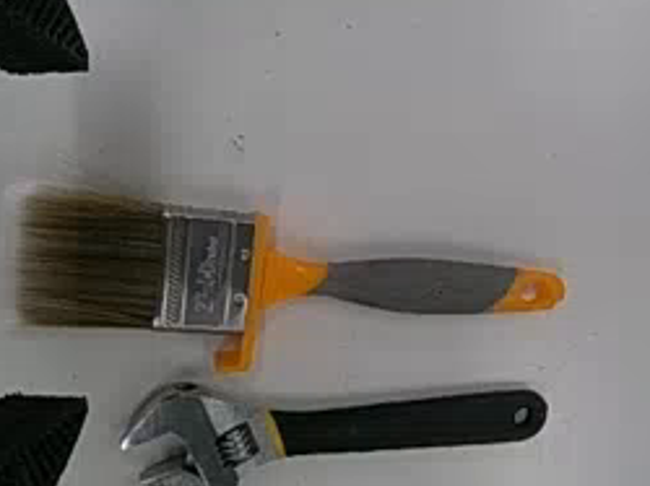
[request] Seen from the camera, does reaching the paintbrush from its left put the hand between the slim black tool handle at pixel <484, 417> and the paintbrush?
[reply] no
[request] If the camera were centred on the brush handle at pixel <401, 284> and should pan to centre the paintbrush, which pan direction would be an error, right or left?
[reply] right
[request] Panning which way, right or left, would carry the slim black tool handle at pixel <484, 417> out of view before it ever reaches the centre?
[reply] left
